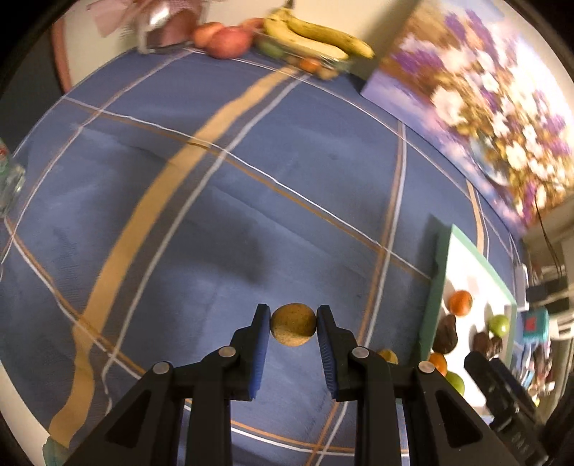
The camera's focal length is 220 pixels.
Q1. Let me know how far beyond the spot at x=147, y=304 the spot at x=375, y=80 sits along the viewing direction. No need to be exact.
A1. 14 centimetres

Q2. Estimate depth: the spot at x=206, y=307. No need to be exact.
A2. 15 centimetres

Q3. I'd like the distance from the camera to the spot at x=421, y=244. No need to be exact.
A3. 24 centimetres

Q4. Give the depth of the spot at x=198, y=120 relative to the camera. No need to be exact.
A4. 20 centimetres

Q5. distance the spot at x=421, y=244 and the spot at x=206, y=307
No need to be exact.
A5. 24 centimetres

